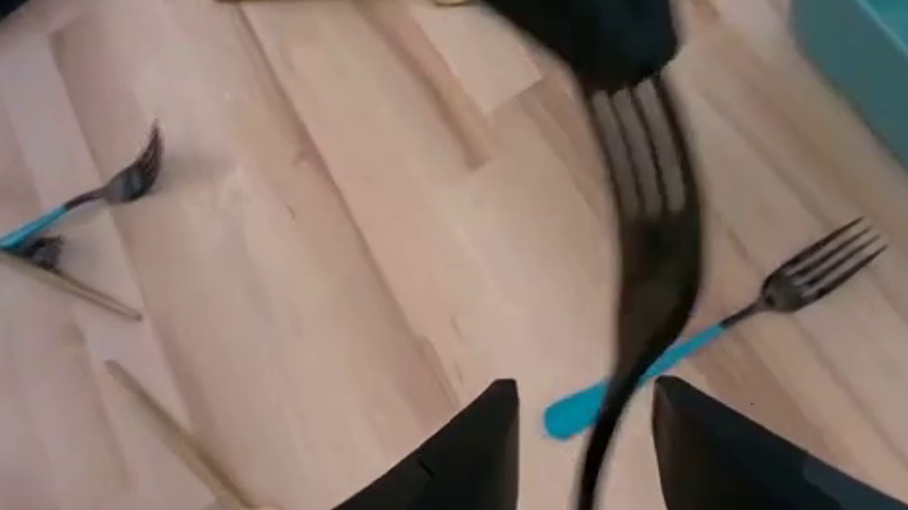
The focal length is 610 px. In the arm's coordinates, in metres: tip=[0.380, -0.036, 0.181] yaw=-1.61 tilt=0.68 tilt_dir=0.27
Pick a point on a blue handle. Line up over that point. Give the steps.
Blue handle: pixel (571, 415)
Where the gripper would land: (654, 443)
Offset right in the image ≈ -0.039 m
Offset up in the image ≈ 0.013 m
Image right, in the arm's axes = (cos(yaw), sin(yaw)) = (cos(-1.61), sin(-1.61)) = (-0.039, -0.999)
Image up, in the arm's axes = (-sin(yaw), cos(yaw)) = (0.999, -0.039)
Move = offset right * image right + offset up * image up = -0.039 * (-0.039, -0.999) + 0.013 * (0.999, -0.039) = (0.015, 0.038) m
Target = tip + move = (0.380, -0.036) + (0.015, 0.038) = (0.395, 0.002) m
Distance to move = sqrt(0.015^2 + 0.038^2) = 0.041 m
Lined up before moving (within 0.02 m)? 0.041 >= 0.02, so no
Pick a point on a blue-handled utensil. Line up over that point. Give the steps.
Blue-handled utensil: pixel (813, 272)
Where the gripper would land: (654, 443)
Offset right in the image ≈ 0.078 m
Offset up in the image ≈ 0.076 m
Image right, in the arm's axes = (cos(yaw), sin(yaw)) = (cos(-1.61), sin(-1.61)) = (-0.039, -0.999)
Image up, in the arm's axes = (-sin(yaw), cos(yaw)) = (0.999, -0.039)
Move = offset right * image right + offset up * image up = 0.078 * (-0.039, -0.999) + 0.076 * (0.999, -0.039) = (0.073, -0.081) m
Target = tip + move = (0.380, -0.036) + (0.073, -0.081) = (0.453, -0.117) m
Distance to move = sqrt(0.073^2 + (-0.081)^2) = 0.109 m
Lined up before moving (within 0.02 m)? 0.109 >= 0.02, so no
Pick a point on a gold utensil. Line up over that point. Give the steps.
Gold utensil: pixel (196, 458)
Where the gripper would land: (654, 443)
Offset right in the image ≈ -0.248 m
Offset up in the image ≈ -0.007 m
Image right, in the arm's axes = (cos(yaw), sin(yaw)) = (cos(-1.61), sin(-1.61)) = (-0.039, -0.999)
Image up, in the arm's axes = (-sin(yaw), cos(yaw)) = (0.999, -0.039)
Move = offset right * image right + offset up * image up = -0.248 * (-0.039, -0.999) + (-0.007) * (0.999, -0.039) = (0.003, 0.248) m
Target = tip + move = (0.380, -0.036) + (0.003, 0.248) = (0.383, 0.212) m
Distance to move = sqrt(0.003^2 + 0.248^2) = 0.248 m
Lined up before moving (within 0.02 m)? 0.248 >= 0.02, so no
